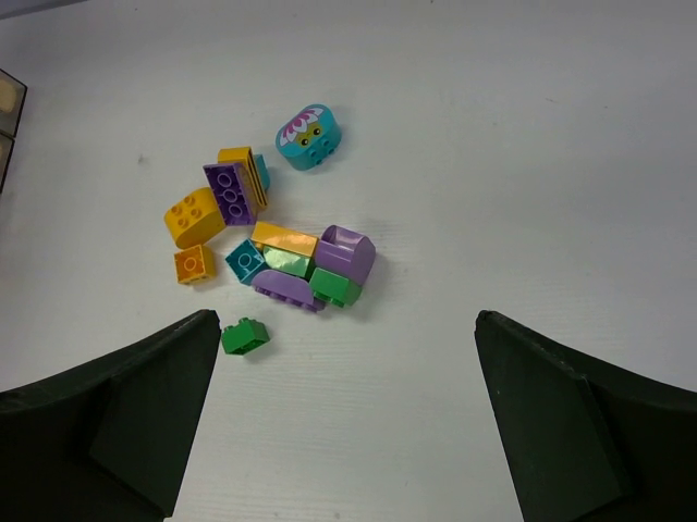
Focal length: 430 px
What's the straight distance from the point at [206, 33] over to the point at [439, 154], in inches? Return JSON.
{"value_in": 13.2}

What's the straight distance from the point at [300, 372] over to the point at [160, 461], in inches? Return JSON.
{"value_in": 11.2}

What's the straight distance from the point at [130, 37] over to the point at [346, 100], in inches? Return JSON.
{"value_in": 12.8}

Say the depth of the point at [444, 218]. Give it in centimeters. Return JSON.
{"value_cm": 38.7}

